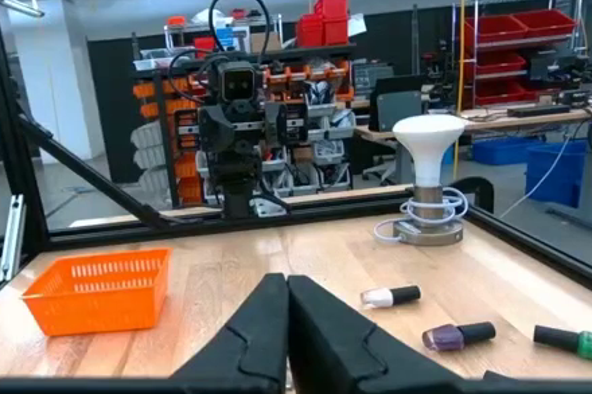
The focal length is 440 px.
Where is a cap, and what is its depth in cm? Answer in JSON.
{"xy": [556, 338], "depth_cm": 36.7}
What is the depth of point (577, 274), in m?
0.47
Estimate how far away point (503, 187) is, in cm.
331.4
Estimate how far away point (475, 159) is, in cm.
386.3
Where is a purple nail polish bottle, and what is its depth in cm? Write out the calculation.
Pixel: (448, 338)
Opposite edges: (423, 339), (494, 334)
Span in pixels = sqrt((494 - 423)^2 + (339 - 334)^2) = 71 px
Actual span ≈ 6.2 cm
Depth = focal length * actual span / span in pixels = 440 * 6.2 / 71 = 38.4 cm
